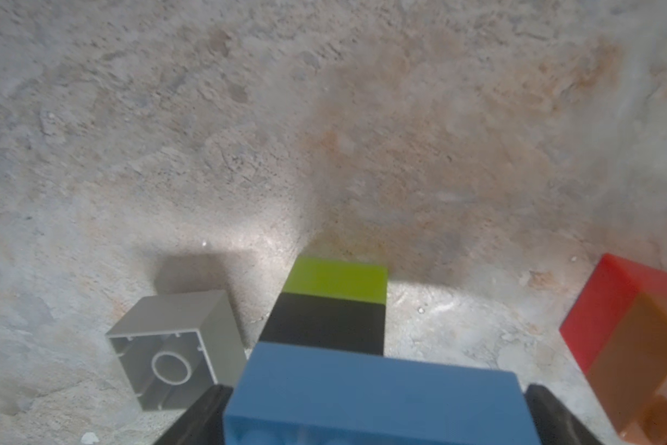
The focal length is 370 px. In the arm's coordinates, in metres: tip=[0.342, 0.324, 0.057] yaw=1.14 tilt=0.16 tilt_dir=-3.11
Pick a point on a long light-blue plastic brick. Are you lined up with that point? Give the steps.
Long light-blue plastic brick: pixel (376, 388)
Spot straight below the gripper: (385, 302)
Error right in the picture ≈ 0.000 m
Error up in the picture ≈ 0.019 m (measured parallel to the ground, though from here the point appears below the landing spot)
Picture right, in the arm's axes = (cos(yaw), sin(yaw)) = (cos(1.14), sin(1.14)) = (0.418, 0.909)
Picture up, in the arm's axes = (-sin(yaw), cos(yaw)) = (-0.909, 0.418)
Move = error right × picture right + error up × picture up = 0.000 × (0.418, 0.909) + 0.019 × (-0.909, 0.418) = (-0.017, 0.008) m
Target = tip + move = (0.342, 0.324) + (-0.017, 0.008) = (0.325, 0.332) m
Length of the move = √((-0.017)² + 0.008²) = 0.019 m
Lined up (within 0.02 m)? 0.019 < 0.02, so yes
